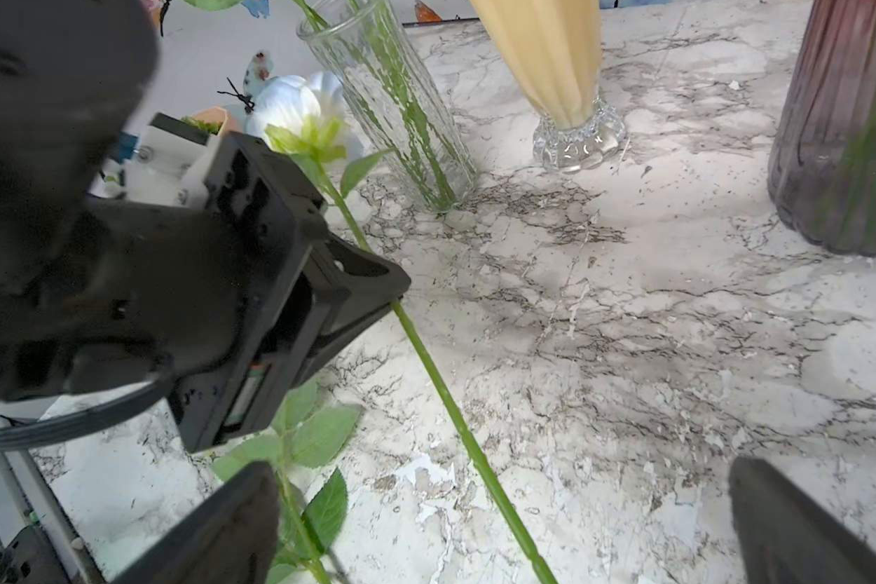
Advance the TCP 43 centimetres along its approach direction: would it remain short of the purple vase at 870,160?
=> no
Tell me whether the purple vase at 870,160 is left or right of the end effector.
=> right
